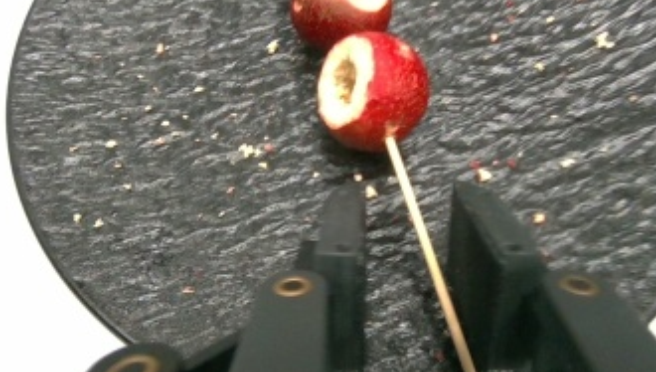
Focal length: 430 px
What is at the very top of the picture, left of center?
It is a round red piece of food with a pale cut area, partly out of view.

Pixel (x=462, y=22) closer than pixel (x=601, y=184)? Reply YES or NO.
NO

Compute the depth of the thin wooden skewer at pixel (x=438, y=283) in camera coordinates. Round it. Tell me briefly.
Approximately 9 cm.

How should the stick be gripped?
Close the jaws gently around its free part, since it is thin and could snap.

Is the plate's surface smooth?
No, it's rough and textured.

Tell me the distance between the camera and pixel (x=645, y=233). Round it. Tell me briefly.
11 cm or so.

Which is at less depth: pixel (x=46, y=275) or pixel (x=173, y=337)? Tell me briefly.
Closer: pixel (x=173, y=337)

